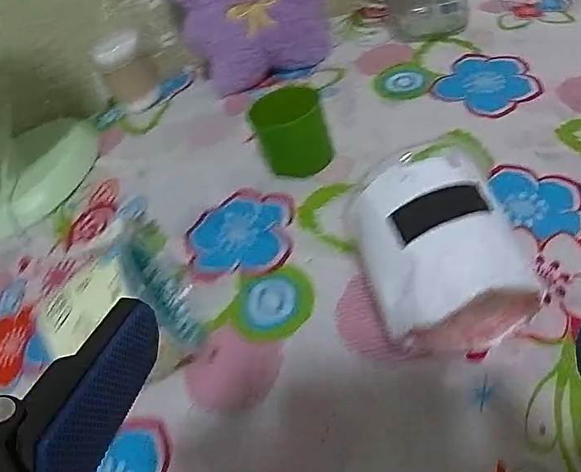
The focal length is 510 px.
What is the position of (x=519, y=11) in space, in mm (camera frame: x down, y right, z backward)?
(-219, 224, -425)

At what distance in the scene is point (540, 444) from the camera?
0.585 feet

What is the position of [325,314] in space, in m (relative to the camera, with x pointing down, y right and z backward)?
(0.041, 0.017, -0.261)

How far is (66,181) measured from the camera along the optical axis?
0.43m

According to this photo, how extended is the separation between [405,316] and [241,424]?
0.10 m

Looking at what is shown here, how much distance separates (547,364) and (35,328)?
1.036ft

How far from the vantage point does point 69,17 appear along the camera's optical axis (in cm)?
46.8

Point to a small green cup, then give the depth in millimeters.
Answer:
[292,130], 319 millimeters

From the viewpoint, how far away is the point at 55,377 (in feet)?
0.29

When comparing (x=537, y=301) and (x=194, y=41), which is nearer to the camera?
(x=537, y=301)

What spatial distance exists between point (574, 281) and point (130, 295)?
0.21m

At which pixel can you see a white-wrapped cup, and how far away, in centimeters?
(442, 243), 18.9 centimeters

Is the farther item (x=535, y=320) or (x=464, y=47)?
(x=464, y=47)

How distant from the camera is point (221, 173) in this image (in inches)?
14.89

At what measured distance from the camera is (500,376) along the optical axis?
0.21 meters

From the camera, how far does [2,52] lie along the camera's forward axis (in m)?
0.47

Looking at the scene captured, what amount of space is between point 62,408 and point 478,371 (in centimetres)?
18.3

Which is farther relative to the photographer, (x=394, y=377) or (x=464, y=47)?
(x=464, y=47)

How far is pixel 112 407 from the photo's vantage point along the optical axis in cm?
9.7
